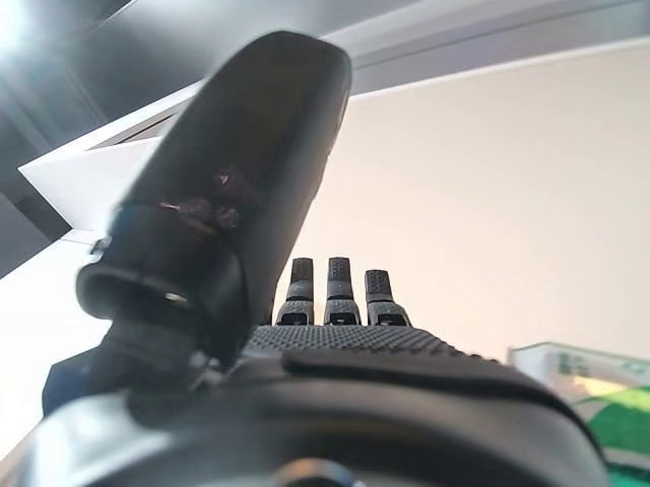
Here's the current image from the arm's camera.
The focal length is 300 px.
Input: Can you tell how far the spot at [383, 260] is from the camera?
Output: 43.5 cm.
